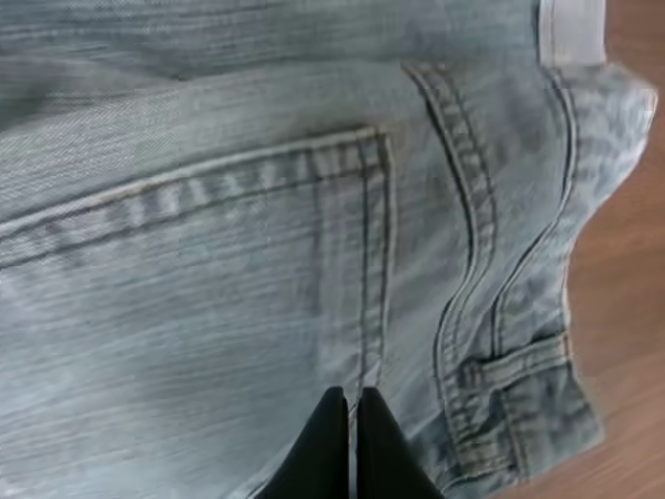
sensor-to-point at column 471, row 427 distance ... 18.7 cm
depth at the point at column 388, row 422 ... 7.5 cm
Euclidean the point at column 471, row 427–the point at column 353, row 22 ... 16.3 cm
the point at column 198, row 354 z distance from camera ... 12.2 cm
which farther the point at column 353, row 22 vs the point at column 615, row 255 ... the point at column 615, row 255
